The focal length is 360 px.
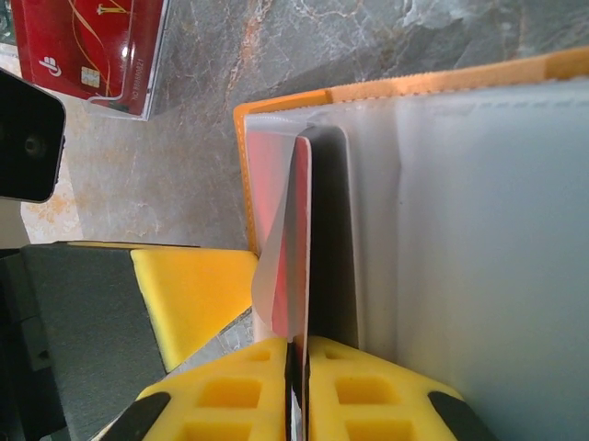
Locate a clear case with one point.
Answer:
(87, 46)

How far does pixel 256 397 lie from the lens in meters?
0.066

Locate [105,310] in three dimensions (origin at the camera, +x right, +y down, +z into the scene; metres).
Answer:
(-0.053, 0.026, 0.098)

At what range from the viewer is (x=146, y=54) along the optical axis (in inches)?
7.03

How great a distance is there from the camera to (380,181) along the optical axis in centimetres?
7.5

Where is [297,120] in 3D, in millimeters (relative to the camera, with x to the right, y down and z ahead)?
(0, -25, 94)

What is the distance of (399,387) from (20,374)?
11.1 cm

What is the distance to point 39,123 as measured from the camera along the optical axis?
137 millimetres

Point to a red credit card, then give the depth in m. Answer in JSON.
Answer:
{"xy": [300, 230], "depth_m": 0.081}

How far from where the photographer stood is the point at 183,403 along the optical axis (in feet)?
0.196

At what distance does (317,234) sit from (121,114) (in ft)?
0.568

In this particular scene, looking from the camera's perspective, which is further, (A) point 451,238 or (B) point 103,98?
(B) point 103,98

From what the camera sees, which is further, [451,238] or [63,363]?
[63,363]

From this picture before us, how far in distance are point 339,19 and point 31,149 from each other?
12.3cm

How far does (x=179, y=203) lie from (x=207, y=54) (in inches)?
3.32

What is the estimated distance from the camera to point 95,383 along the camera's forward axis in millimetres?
98

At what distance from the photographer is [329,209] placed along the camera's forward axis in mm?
83

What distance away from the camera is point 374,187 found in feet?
0.250

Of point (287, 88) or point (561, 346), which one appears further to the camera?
point (287, 88)
